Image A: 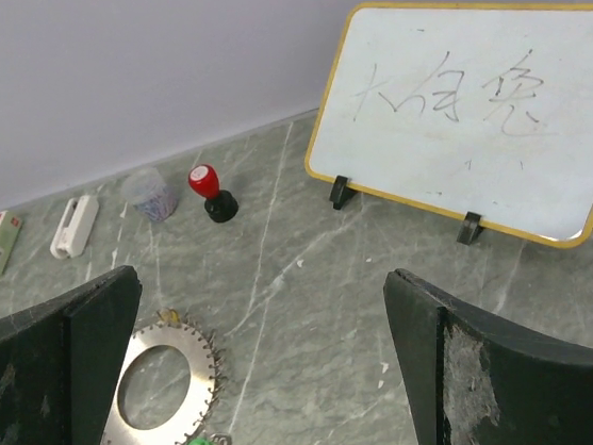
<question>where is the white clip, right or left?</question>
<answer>Left</answer>
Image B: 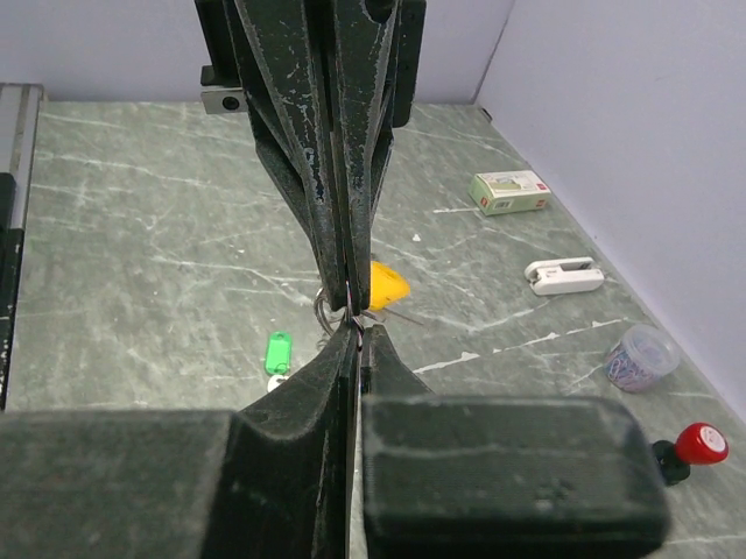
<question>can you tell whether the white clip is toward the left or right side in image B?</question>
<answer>Right</answer>
